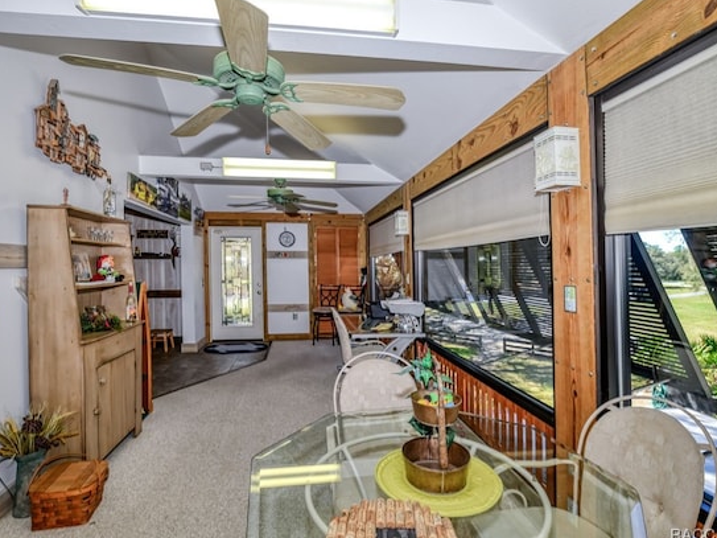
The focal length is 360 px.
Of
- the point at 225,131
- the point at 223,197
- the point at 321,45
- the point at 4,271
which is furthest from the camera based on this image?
the point at 223,197

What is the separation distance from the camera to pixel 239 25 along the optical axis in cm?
124

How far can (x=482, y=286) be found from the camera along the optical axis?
302 cm

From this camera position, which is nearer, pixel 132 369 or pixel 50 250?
pixel 50 250

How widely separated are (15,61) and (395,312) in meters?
3.38

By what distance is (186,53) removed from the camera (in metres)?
3.58

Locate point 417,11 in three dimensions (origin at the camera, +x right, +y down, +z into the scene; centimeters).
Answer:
(28, -121, 171)

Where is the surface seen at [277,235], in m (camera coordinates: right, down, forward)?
(-1.61, -0.65, 7.06)

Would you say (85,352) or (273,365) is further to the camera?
(273,365)

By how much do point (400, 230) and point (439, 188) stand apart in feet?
3.19

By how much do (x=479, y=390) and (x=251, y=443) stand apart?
186cm

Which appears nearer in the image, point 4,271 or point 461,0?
point 461,0

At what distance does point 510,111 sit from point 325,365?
4.04 meters

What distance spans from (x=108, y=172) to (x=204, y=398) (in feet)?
8.20

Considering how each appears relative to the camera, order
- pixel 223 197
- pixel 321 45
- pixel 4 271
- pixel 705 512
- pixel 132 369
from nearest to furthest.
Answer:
1. pixel 705 512
2. pixel 321 45
3. pixel 4 271
4. pixel 132 369
5. pixel 223 197

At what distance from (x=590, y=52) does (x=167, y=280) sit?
6.86 metres

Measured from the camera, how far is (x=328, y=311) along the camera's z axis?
6267mm

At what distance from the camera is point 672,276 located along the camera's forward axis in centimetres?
145

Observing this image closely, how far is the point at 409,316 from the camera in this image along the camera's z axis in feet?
12.7

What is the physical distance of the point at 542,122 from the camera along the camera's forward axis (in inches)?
78.2

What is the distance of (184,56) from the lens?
3684mm

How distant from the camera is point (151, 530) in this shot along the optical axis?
1925mm

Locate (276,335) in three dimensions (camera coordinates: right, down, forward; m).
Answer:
(-1.62, 1.30, 7.01)
